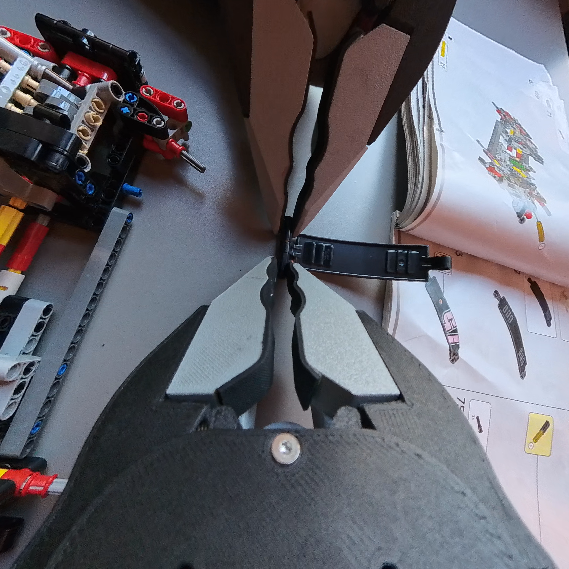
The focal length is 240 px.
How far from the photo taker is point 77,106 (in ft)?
0.377

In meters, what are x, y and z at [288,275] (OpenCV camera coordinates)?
(0.002, -0.005, 0.128)

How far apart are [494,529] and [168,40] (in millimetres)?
271

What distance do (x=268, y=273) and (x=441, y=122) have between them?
179 millimetres

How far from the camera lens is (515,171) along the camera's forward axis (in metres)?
0.181

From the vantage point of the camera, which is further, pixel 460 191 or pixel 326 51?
pixel 460 191

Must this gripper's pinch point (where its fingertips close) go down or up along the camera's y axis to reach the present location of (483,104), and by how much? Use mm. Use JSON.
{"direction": "up", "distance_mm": 153}

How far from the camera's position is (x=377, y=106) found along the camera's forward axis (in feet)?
0.361

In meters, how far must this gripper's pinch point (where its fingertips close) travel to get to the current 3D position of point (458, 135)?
0.165

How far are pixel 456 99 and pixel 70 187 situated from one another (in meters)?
0.288

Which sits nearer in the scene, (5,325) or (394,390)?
(394,390)

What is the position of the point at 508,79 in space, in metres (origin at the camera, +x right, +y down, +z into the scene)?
(0.239, -0.218, 0.254)

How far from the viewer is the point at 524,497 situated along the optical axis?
0.161 meters

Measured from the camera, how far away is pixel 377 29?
0.095 m

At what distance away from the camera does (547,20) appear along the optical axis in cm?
30.7

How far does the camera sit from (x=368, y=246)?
160 mm

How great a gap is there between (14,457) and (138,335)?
62 millimetres

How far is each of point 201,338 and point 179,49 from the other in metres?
0.207

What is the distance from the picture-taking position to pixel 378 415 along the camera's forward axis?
6.0 centimetres

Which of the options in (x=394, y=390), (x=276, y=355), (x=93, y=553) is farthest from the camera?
(x=276, y=355)

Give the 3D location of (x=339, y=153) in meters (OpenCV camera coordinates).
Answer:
(0.028, -0.066, 0.120)

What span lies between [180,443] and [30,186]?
130 millimetres

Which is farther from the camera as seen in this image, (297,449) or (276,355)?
(276,355)

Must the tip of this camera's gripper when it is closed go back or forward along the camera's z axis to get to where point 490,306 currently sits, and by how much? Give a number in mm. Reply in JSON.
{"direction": "forward", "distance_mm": 32}

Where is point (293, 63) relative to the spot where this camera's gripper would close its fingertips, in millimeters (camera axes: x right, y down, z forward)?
(4, -78, -54)

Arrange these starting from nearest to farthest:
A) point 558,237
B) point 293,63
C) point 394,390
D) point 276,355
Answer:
point 394,390 → point 293,63 → point 276,355 → point 558,237

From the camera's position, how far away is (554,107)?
0.873 ft
